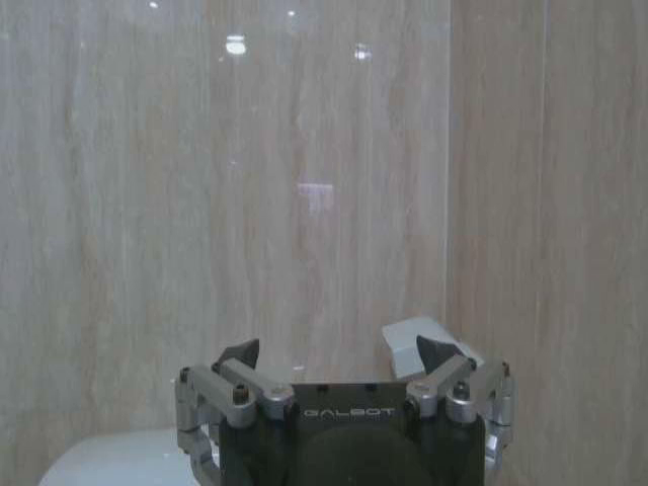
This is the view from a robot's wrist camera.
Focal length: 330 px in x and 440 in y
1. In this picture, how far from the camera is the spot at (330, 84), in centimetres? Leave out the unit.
62.4
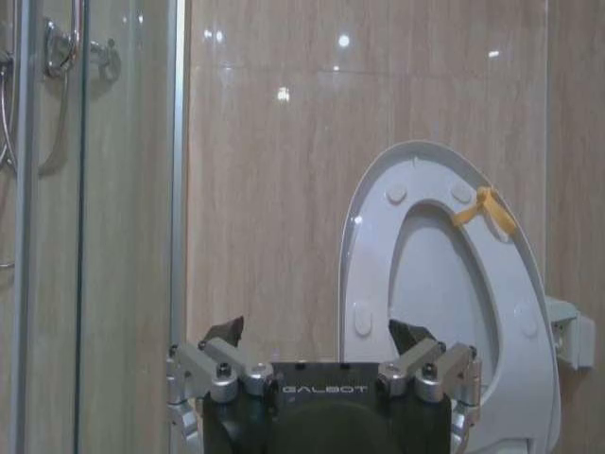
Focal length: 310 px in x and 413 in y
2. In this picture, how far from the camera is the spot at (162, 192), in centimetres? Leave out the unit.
79.2
